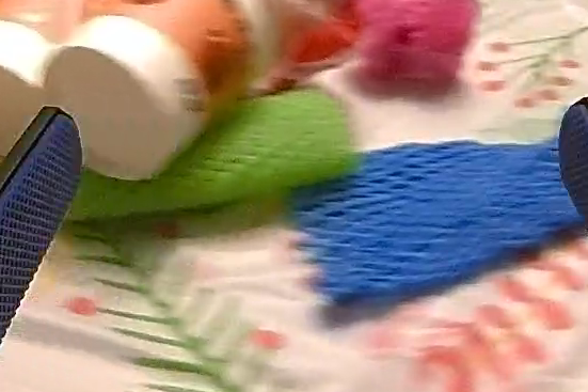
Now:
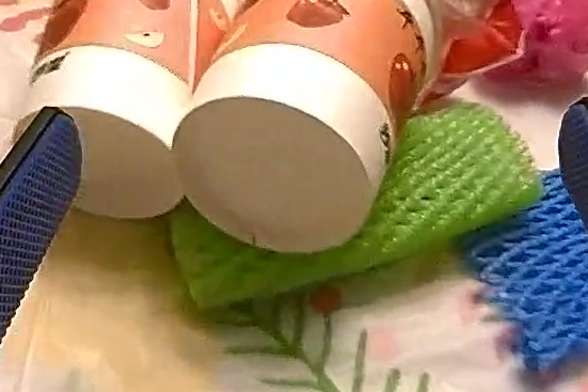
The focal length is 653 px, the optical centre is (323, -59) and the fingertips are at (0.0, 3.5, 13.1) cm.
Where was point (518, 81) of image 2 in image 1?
[391, 79]
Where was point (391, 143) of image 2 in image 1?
[196, 98]
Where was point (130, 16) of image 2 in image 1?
[26, 1]
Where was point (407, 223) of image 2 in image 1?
[226, 171]
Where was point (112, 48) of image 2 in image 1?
[9, 22]
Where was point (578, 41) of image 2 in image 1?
[438, 42]
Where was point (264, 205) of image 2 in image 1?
[100, 139]
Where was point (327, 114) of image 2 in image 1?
[140, 68]
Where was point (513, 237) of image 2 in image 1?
[333, 197]
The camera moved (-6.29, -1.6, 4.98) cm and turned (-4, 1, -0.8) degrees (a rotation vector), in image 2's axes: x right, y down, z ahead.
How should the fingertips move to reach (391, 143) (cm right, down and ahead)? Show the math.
Same point in image 1: (196, 98)
Lens distortion: small
Without the rotation = (196, 98) rotated by (4, -1, 0.8) degrees = (184, 49)
Parallax in x = 184 - 391 = -207 px
Pixels from centre = 184 - 323 = -139 px
Depth = (focal length · move right - pixels from centre · move ahead) / parallax = (653 · (-6.29) - (-139) · 4.98) / (-207) = (-4107.37 - (-692.22)) / (-207) = -3415.15 / (-207) = 16.5 cm
Right of the camera ≈ 1.8 cm
Down from the camera ≈ 5.3 cm
From the fingertips = (right, down, depth) - fingertips = (1.8, 5.3, 16.5) - (0.0, 3.5, 13.1) = (1.8, 1.8, 3.4) cm
Would closing now pinch that exact spot? no
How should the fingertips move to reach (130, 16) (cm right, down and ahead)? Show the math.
Same point in image 1: (26, 1)
Lens distortion: too large to triangulate
Depth by eye ≈ 18.1 cm
Right of the camera ≈ -5.5 cm
Down from the camera ≈ 2.1 cm
From the fingertips = (right, down, depth) - fingertips = (-5.5, 2.1, 18.1) - (0.0, 3.5, 13.1) = (-5.5, -1.4, 5.0) cm
Would closing now pinch that exact spot? no
